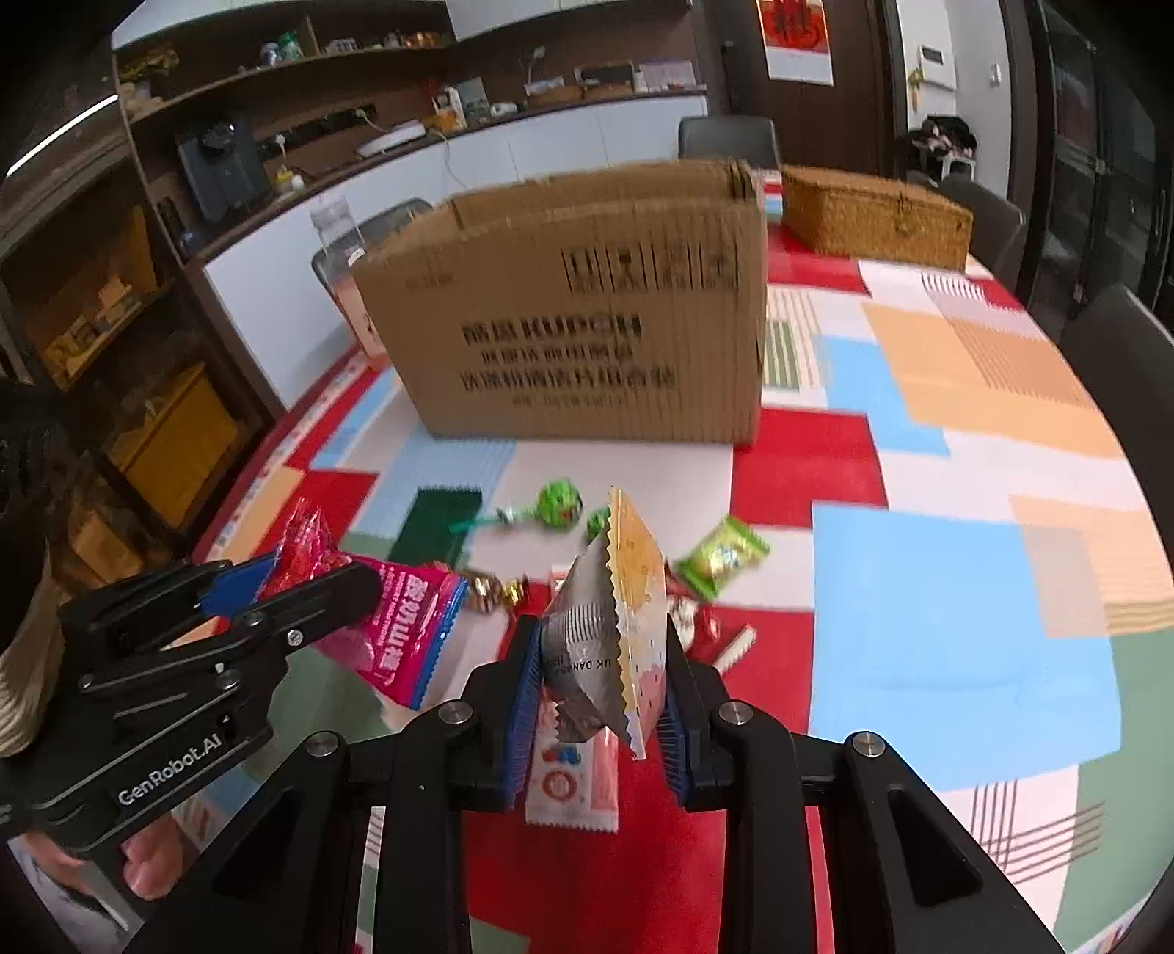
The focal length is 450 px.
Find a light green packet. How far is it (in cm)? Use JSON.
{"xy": [723, 555], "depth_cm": 21.2}
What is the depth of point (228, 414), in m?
0.861
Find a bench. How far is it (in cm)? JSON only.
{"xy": [954, 624], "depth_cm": 17.1}
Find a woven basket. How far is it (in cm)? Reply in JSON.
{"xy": [877, 217], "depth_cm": 38.9}
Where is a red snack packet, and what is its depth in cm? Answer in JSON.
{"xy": [397, 632], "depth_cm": 13.8}
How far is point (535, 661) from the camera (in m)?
0.099
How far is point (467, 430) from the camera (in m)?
0.312
